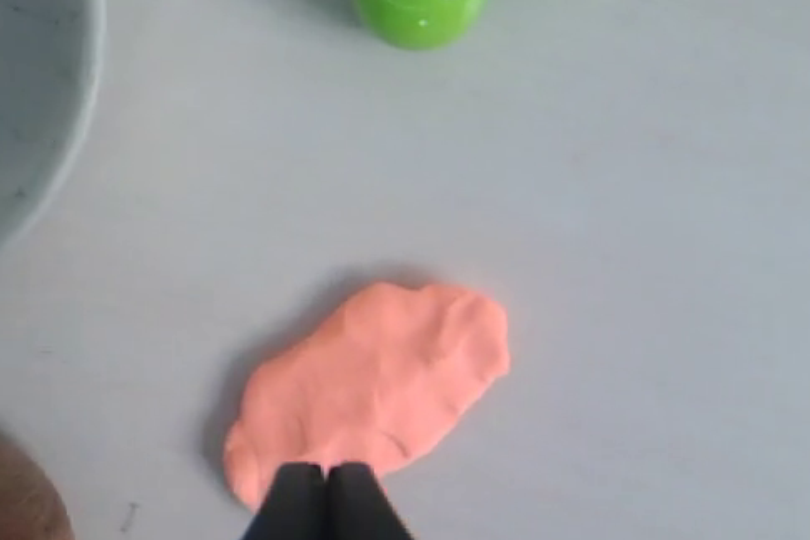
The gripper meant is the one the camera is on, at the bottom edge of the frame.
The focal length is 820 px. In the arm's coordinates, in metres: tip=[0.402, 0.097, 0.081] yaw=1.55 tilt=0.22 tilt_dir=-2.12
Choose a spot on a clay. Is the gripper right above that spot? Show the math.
Clay: pixel (371, 390)
Spot straight below the gripper: (387, 343)
Gap right in the picture ≈ -0.003 m
Gap up in the picture ≈ -0.012 m
Picture right, in the arm's axes = (cos(yaw), sin(yaw)) = (cos(1.55), sin(1.55)) = (0.021, 1.000)
Picture up, in the arm's axes = (-sin(yaw), cos(yaw)) = (-1.000, 0.021)
Move = gap right × picture right + gap up × picture up = -0.003 × (0.021, 1.000) + (-0.012) × (-1.000, 0.021) = (0.012, -0.003) m
Goal = tip + move = (0.402, 0.097) + (0.012, -0.003) = (0.414, 0.094) m
Length of the move = √(0.012² + (-0.003)²) = 0.012 m
Lined up (within 0.02 m)? 0.012 < 0.02, so yes
